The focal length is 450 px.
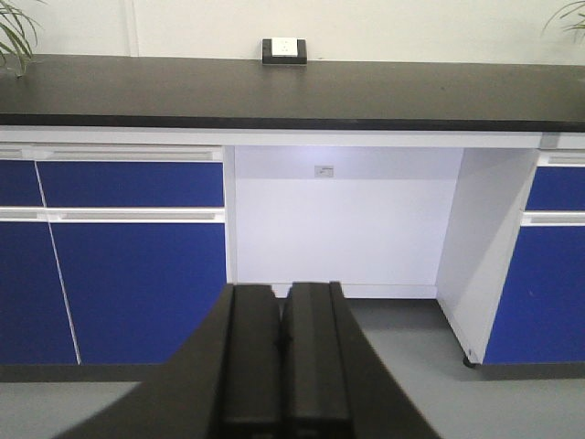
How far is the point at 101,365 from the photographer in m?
1.216

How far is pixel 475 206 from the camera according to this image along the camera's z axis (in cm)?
127.0

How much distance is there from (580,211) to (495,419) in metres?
0.576

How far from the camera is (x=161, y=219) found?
1035 mm

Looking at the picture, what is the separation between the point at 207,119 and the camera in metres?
0.909

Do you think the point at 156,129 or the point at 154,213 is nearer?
the point at 156,129

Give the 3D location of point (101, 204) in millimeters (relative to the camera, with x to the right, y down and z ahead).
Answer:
(-401, 12, 1014)

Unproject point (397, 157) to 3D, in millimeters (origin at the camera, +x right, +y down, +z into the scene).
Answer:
(349, -125, 1361)

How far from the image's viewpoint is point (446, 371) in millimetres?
1330

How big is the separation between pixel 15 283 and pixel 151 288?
0.321 m

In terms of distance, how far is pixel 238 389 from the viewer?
81 mm

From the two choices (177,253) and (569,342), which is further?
(569,342)

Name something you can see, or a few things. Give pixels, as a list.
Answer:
- matte black benchtop (275, 91)

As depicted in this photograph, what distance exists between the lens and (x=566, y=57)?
5.278 ft

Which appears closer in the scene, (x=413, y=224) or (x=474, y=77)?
(x=474, y=77)

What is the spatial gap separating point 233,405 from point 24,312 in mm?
1257

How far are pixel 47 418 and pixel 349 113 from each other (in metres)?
1.071

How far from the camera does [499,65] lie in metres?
1.559
